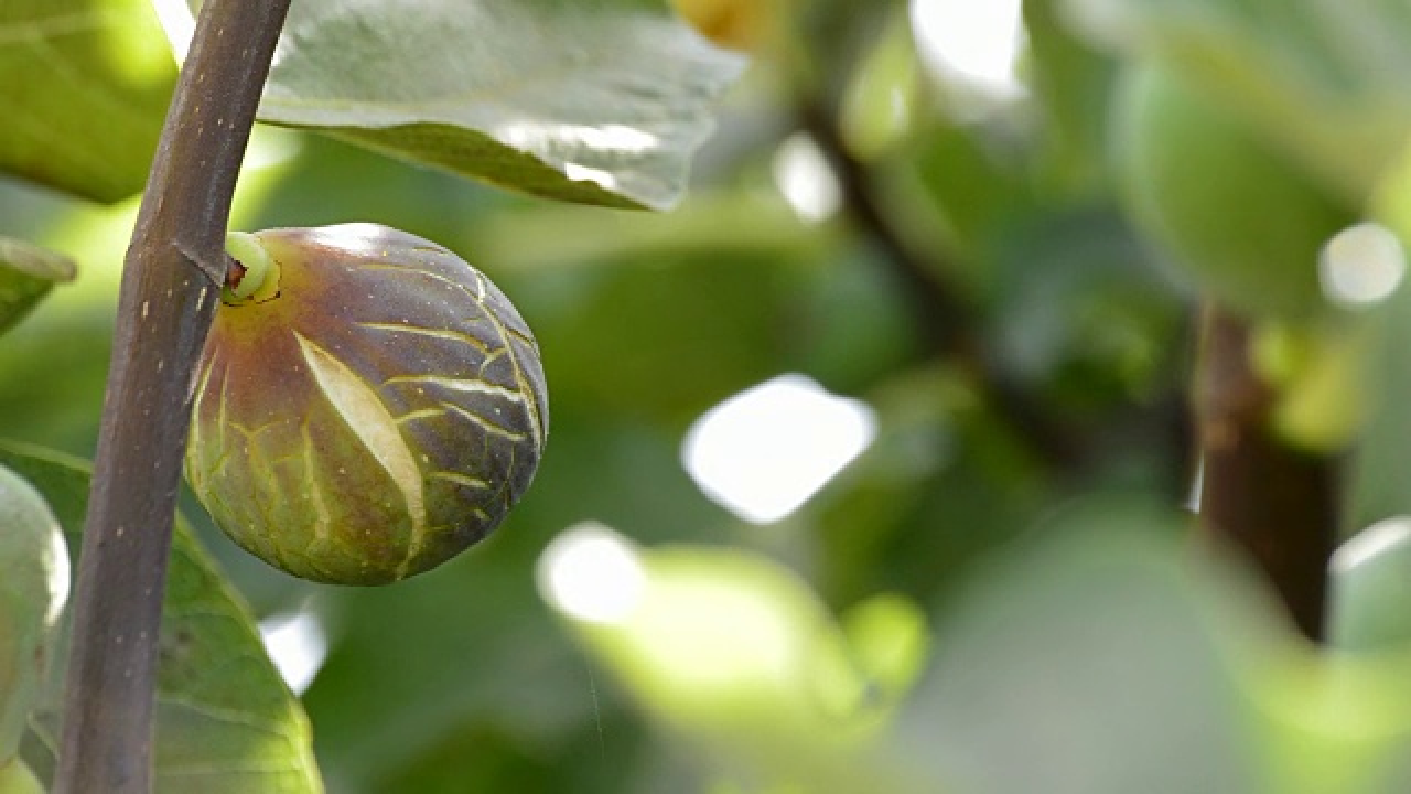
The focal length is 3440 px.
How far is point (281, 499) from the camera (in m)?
0.430
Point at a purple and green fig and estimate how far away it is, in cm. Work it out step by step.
Position in the image: (362, 404)
Endpoints: (318, 228), (406, 576)
Apparent span = √((406 − 318)² + (576 − 228)²) = 359 px
True span ≈ 4.5 cm
Distance = focal length × true span / apparent span = 3440 × 4.5 / 359 = 43.1 cm
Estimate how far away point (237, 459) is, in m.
0.432
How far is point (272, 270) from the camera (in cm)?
43.0
